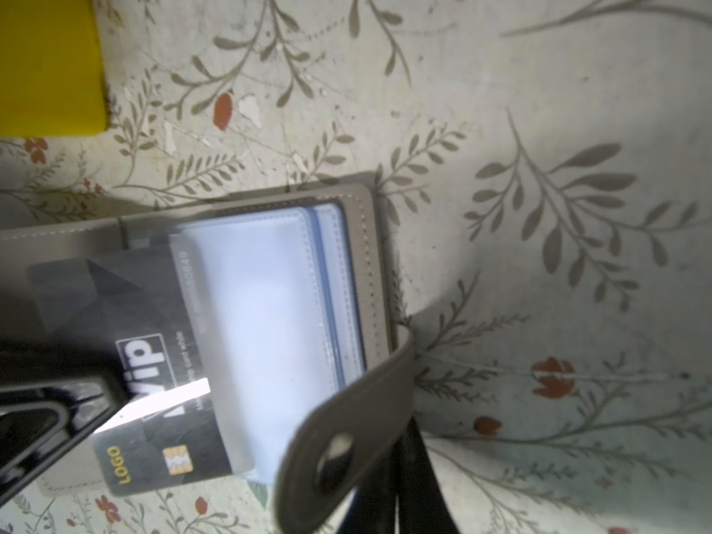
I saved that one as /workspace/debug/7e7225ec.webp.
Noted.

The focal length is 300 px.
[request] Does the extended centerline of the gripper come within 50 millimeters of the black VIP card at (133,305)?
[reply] no
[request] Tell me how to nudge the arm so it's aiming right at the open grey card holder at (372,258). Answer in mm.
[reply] 7 millimeters to the left; 48 millimeters up
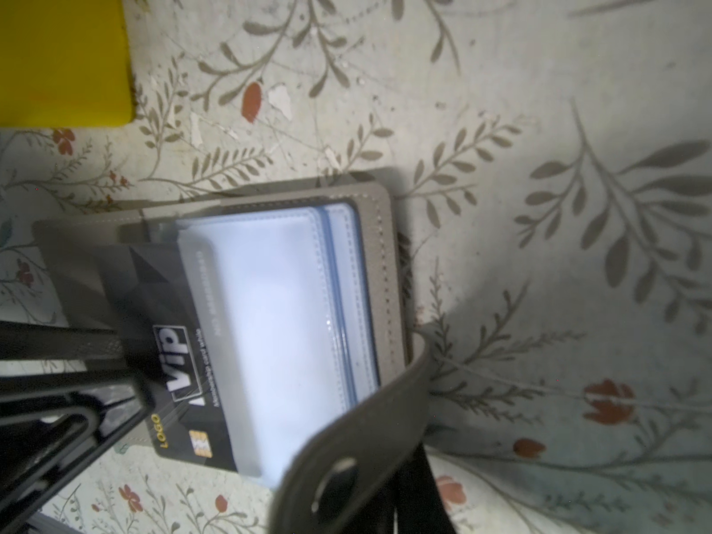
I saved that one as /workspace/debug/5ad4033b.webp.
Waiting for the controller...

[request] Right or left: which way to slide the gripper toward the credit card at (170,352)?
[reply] left
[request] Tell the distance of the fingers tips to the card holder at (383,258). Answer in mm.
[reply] 52 millimeters
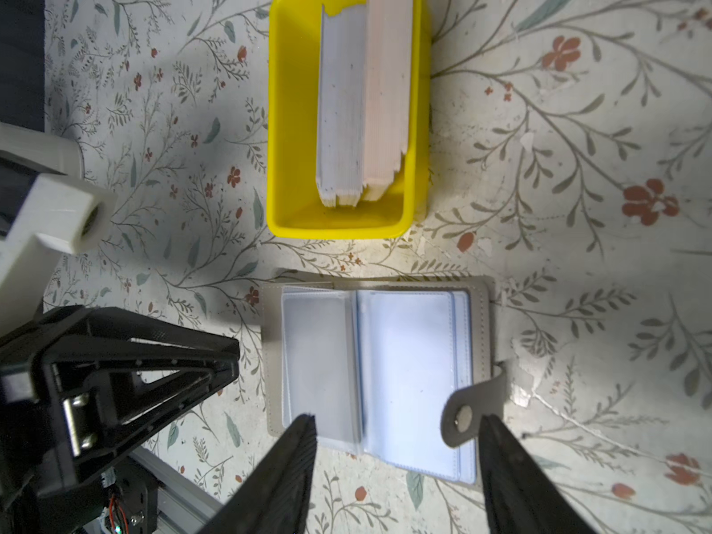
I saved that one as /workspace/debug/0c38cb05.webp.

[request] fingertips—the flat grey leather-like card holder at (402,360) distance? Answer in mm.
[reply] 80 millimeters
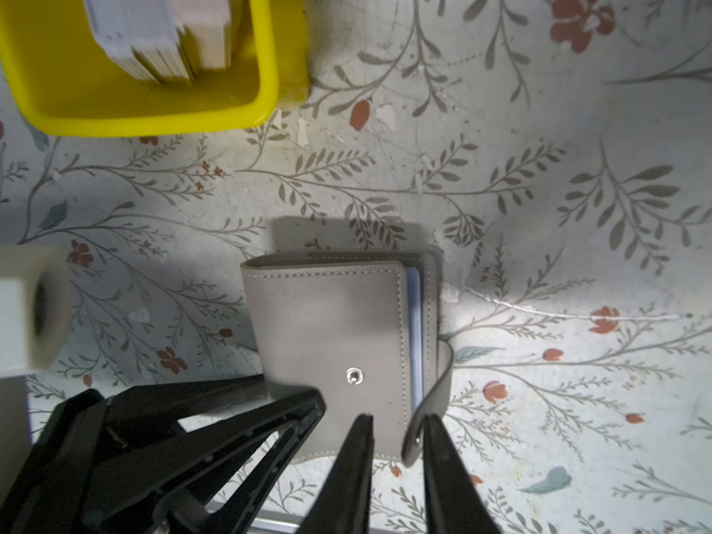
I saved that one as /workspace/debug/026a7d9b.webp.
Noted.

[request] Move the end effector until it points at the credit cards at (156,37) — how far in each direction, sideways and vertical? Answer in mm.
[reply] 65 millimeters to the left; 102 millimeters up
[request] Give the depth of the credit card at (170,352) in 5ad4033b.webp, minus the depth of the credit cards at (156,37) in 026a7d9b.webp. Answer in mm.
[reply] 27 millimeters
